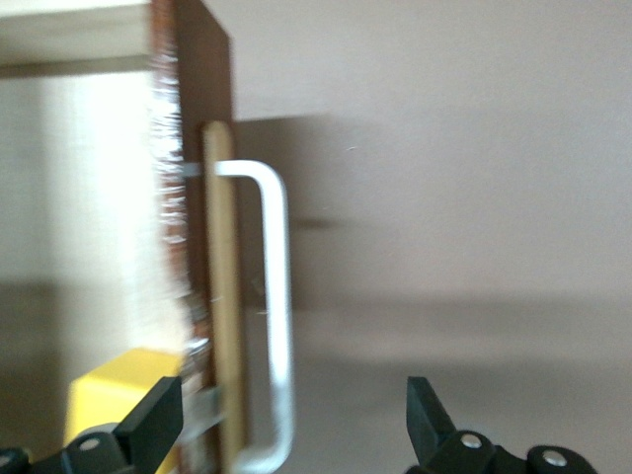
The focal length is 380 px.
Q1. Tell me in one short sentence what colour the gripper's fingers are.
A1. The gripper's fingers are black.

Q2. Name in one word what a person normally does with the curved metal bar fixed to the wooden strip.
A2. Pulling

Q3. The handle at 276,295 — depth (centimetres)? No need to be exact.
A3. 21 cm

Q4. Depth to the surface at 398,349, please. Use centimetres. No need to be exact.
A4. 34 cm

Q5. Quick one: depth of the surface at 537,239 (centimetres)? No need to be exact.
A5. 31 cm

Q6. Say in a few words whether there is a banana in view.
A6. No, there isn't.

Q7. Between the surface at 383,275 and the block at 115,405, what's closest to the camera?
A7. the block at 115,405

